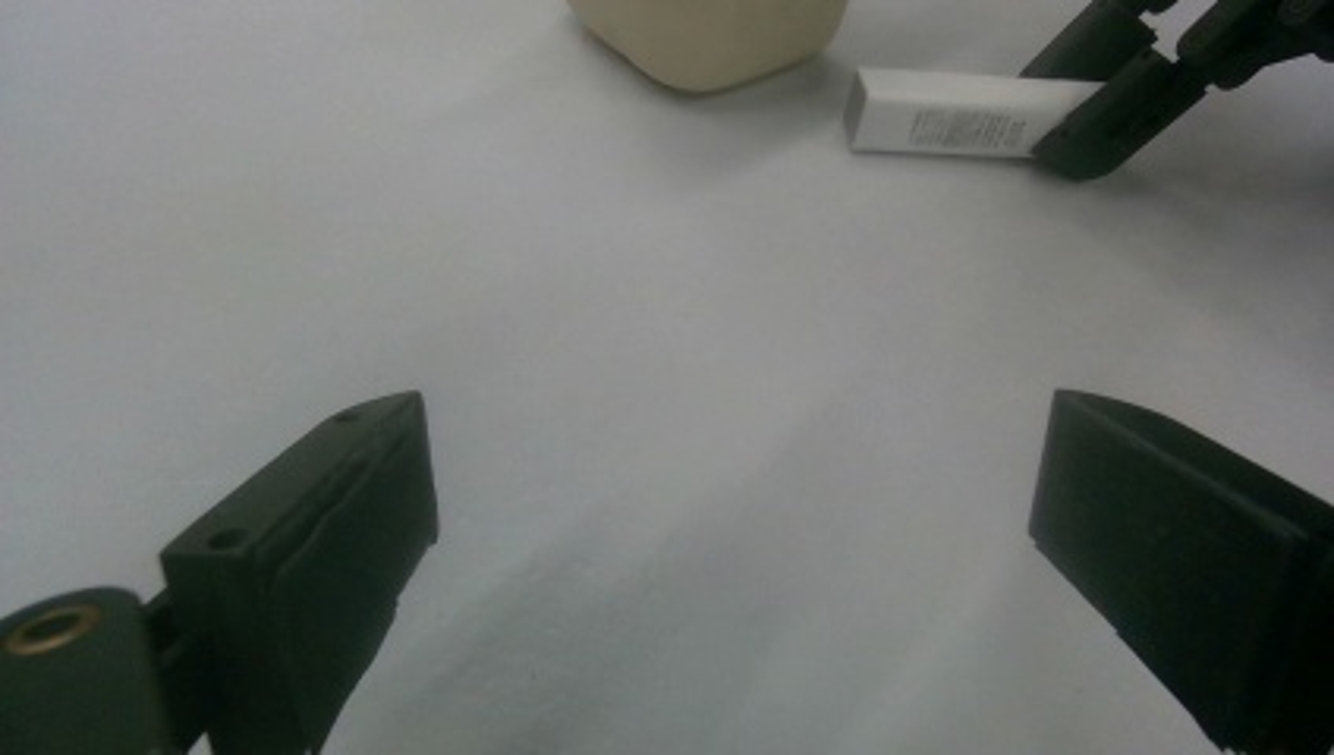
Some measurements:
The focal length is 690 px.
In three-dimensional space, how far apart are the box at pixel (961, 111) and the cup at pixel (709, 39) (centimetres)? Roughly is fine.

Roughly 8cm.

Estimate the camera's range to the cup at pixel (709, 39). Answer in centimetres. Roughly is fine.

It's about 20cm away.

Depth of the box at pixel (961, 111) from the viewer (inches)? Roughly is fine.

That's 8in.

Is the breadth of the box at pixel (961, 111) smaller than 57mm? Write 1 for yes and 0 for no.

1

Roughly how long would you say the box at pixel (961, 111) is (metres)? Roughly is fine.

Estimated 0.06m.

